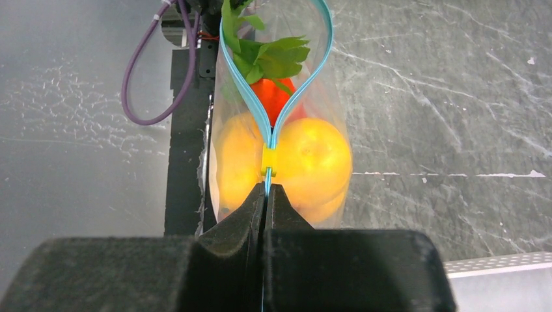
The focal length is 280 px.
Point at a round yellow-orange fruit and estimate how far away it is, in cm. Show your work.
Location: (313, 149)
Endpoints: (307, 209), (320, 119)
Apparent size = √((320 - 307)² + (209 - 119)²) = 91 px
Physical size ≈ 7.4 cm
Depth = focal length × physical size / apparent size = 280 × 7.4 / 91 = 22.8 cm
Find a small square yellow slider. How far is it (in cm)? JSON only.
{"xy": [269, 153], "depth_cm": 15.1}
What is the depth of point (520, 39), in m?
0.442
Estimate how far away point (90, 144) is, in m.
0.419
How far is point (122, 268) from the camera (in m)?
0.031
